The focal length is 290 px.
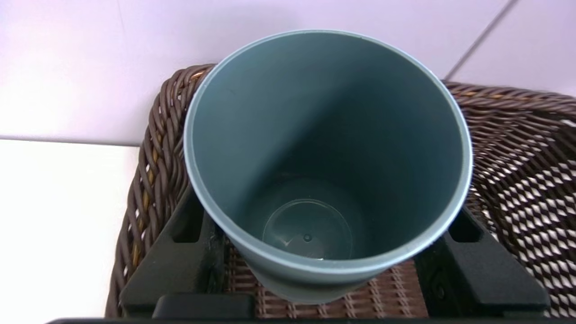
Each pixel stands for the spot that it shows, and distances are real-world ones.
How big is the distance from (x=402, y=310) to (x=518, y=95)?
0.576ft

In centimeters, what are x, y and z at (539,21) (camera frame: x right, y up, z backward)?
(14.5, 7.9, -16.4)

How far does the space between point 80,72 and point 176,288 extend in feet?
0.602

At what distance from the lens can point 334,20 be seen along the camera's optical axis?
6.30 inches

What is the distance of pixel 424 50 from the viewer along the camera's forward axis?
0.178m

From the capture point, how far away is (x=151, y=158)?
14.4 cm

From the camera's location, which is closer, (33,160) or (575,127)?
(575,127)

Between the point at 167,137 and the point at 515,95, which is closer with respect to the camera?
the point at 167,137

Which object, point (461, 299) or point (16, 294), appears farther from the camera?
point (16, 294)

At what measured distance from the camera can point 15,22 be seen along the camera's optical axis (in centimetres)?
15.5

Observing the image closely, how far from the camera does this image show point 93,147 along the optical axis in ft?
0.829

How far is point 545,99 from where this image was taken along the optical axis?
7.94 inches

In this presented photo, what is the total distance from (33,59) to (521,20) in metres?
0.289

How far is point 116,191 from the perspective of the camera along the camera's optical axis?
23.7 centimetres

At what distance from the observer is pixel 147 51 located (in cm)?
17.5

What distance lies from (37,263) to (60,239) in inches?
0.77

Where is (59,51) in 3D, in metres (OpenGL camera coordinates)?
(-0.135, 0.065, -0.172)
